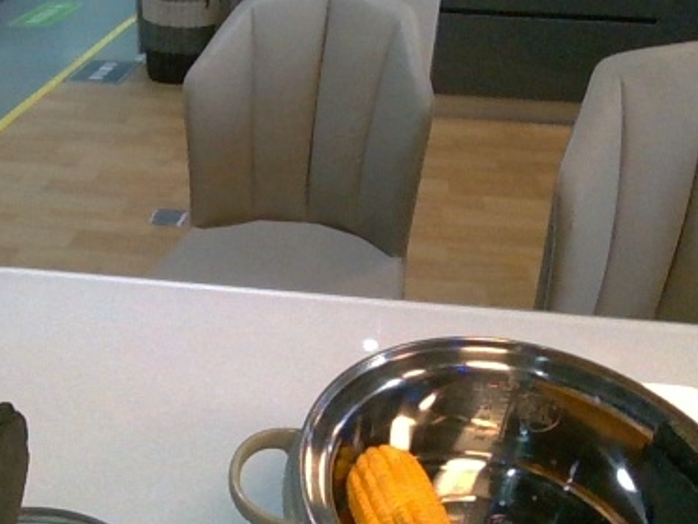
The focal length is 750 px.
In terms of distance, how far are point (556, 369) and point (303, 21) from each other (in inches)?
39.00

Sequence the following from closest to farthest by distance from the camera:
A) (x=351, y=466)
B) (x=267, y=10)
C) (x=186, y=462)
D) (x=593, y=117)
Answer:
(x=351, y=466)
(x=186, y=462)
(x=593, y=117)
(x=267, y=10)

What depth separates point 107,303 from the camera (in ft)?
2.519

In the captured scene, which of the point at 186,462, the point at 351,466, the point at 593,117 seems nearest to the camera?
the point at 351,466

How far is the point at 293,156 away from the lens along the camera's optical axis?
4.742ft

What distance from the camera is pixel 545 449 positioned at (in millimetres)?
479

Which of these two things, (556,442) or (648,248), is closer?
(556,442)

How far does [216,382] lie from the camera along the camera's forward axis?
0.671 meters

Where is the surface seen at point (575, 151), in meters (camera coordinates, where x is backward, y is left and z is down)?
(-1.066, -0.305, -0.151)

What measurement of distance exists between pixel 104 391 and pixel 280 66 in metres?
0.847

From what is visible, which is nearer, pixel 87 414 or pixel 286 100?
pixel 87 414

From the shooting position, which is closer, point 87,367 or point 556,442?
point 556,442

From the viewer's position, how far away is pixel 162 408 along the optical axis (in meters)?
0.631

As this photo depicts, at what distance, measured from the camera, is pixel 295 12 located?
131.1 cm

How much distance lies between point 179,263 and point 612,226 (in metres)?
0.769

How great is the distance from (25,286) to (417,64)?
769mm

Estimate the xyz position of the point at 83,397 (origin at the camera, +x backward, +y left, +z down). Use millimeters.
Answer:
(-636, 234, 119)

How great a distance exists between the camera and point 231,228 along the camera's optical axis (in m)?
1.554

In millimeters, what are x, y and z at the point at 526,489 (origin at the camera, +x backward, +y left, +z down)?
(-482, -110, 143)

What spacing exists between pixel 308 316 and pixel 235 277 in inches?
25.20

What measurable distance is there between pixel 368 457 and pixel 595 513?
14.1 centimetres

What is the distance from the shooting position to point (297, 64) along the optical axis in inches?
53.02

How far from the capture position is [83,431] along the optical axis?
59.9 cm
